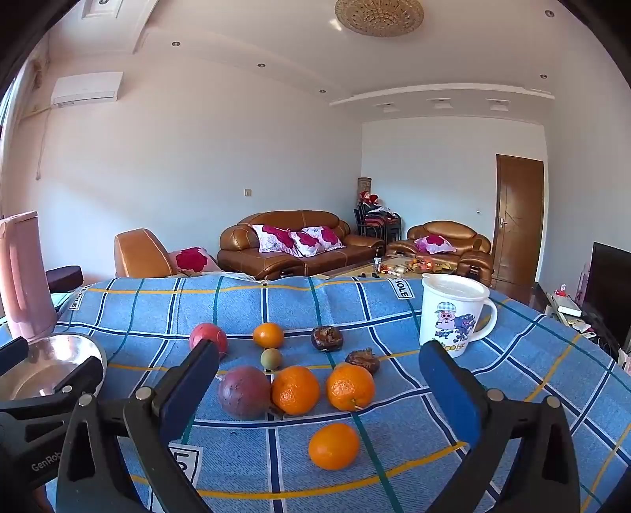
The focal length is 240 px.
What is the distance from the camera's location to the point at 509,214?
295.3 centimetres

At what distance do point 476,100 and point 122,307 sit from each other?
13.992ft

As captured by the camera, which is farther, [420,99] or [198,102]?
[420,99]

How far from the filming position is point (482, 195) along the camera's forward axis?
314.3 cm

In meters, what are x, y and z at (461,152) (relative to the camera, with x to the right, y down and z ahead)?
(2.412, -2.020, 3.207)

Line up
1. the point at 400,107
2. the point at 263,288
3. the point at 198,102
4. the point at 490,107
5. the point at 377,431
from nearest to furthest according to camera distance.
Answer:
1. the point at 377,431
2. the point at 263,288
3. the point at 198,102
4. the point at 490,107
5. the point at 400,107

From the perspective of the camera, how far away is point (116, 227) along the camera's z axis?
1683 millimetres

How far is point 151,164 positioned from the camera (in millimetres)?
1805

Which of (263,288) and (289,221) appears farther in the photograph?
(289,221)

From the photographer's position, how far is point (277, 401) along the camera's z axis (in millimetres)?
189

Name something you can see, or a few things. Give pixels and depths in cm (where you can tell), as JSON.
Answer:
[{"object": "white plastic mug", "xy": [454, 312], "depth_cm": 25.9}, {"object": "small greenish ball", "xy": [271, 358], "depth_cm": 26.4}, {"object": "smooth red fruit", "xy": [208, 336]}]

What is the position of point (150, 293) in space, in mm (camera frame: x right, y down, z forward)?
(-282, 36, 336)

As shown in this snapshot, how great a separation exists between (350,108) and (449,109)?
1.77m

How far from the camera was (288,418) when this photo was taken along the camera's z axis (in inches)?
7.64

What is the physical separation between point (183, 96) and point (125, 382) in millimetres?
2867

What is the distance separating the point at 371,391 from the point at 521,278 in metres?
4.29

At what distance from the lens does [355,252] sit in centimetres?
299.0

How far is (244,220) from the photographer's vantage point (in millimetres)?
2725
